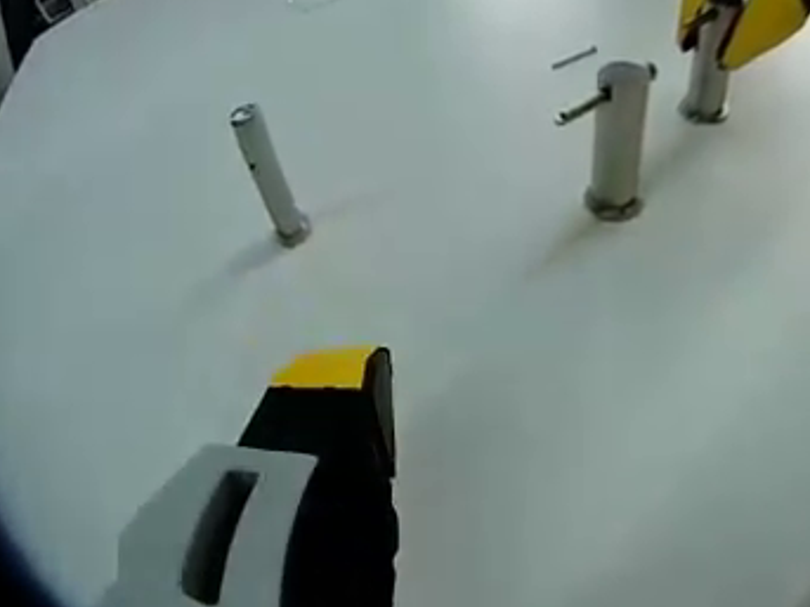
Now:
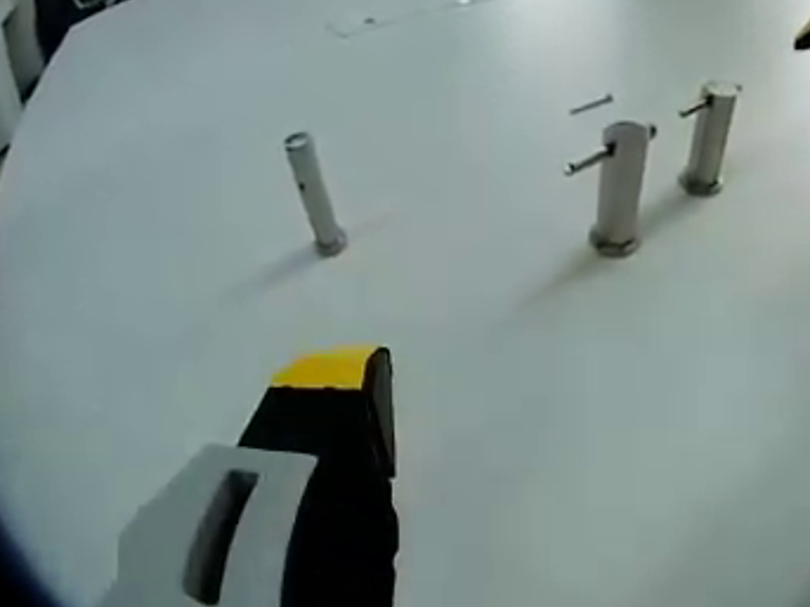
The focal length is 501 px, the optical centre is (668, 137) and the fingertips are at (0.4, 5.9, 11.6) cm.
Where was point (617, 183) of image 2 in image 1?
[614, 134]
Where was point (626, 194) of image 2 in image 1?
[625, 147]
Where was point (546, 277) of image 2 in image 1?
[539, 248]
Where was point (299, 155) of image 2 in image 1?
[246, 131]
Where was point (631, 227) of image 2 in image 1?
[632, 185]
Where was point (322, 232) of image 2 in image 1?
[281, 219]
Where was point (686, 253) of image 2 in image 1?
[693, 210]
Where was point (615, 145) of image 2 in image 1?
[610, 88]
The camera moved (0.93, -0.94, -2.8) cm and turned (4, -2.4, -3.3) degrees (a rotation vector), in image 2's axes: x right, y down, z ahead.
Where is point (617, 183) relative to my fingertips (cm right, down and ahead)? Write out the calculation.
Same point in image 1: (614, 134)
Lens distortion: small
Without the rotation = (614, 134) rotated by (-4, 2.4, 3.3) degrees = (634, 166)
Disparity in x = 634 - 617 = 17 px
Pixels from centre = 634 - 668 = -34 px
Depth = (focal length · move right - pixels from centre · move ahead) / disparity = (501 · 0.93 - (-34) · (-2.8)) / 17 = (465.93 - 95.2) / 17 = 370.73 / 17 = 21.8 cm
Right of the camera = (x - centre x) · depth / focal length = (617 - 668) · 21.8 / 501 = -2.2 cm
Down from the camera = (y - centre y) · depth / focal length = (183 - 137) · 21.8 / 501 = 2.0 cm
Offset = (right, down, depth) - fingertips = (-2.2, 2.0, 21.8) - (0.4, 5.9, 11.6) = (-2.6, -3.9, 10.2) cm
Between the fingers? no
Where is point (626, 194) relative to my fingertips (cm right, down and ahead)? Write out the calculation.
Same point in image 1: (625, 147)
Lens distortion: small
Without the rotation = (625, 147) rotated by (-4, 2.4, 3.3) degrees = (644, 180)
Disparity in x = 644 - 626 = 18 px
Pixels from centre = 644 - 668 = -24 px
Depth = (focal length · move right - pixels from centre · move ahead) / disparity = (501 · 0.93 - (-24) · (-2.8)) / 18 = (465.93 - 67.2) / 18 = 398.73 / 18 = 22.2 cm
Right of the camera = (x - centre x) · depth / focal length = (626 - 668) · 22.2 / 501 = -1.9 cm
Down from the camera = (y - centre y) · depth / focal length = (194 - 137) · 22.2 / 501 = 2.5 cm
Offset = (right, down, depth) - fingertips = (-1.9, 2.5, 22.2) - (0.4, 5.9, 11.6) = (-2.3, -3.4, 10.6) cm
Between the fingers? no
